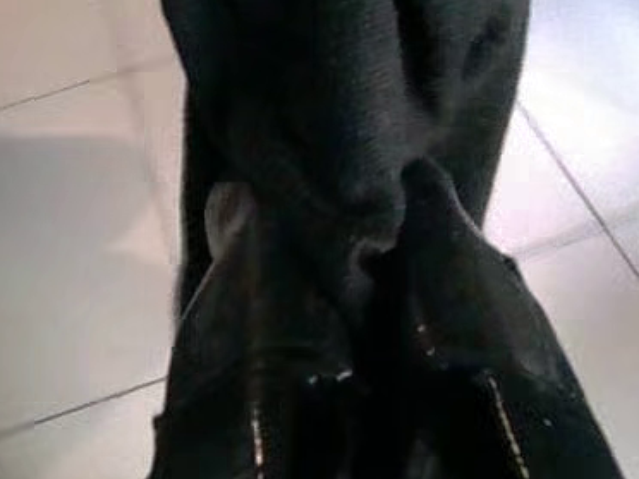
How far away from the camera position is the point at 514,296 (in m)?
0.064

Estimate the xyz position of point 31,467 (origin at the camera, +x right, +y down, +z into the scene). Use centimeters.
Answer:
(-35.1, 27.7, 83.2)

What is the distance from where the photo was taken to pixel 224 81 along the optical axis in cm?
8.1

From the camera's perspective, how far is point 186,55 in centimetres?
8.5

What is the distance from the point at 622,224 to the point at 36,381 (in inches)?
31.12

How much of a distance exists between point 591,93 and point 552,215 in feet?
0.701

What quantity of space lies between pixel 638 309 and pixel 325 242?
0.880 m

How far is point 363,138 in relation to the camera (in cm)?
6.4

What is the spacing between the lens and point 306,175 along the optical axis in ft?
0.224

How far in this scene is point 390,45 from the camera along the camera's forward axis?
0.214 ft

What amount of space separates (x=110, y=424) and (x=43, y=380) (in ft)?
0.375

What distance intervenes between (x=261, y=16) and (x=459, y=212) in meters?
0.030

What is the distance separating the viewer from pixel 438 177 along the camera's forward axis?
72 millimetres

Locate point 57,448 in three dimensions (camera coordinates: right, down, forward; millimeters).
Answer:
(-324, 257, 842)

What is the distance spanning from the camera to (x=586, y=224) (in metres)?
0.900

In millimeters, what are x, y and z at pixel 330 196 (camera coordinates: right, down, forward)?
(1, -4, 66)

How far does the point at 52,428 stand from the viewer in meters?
0.853
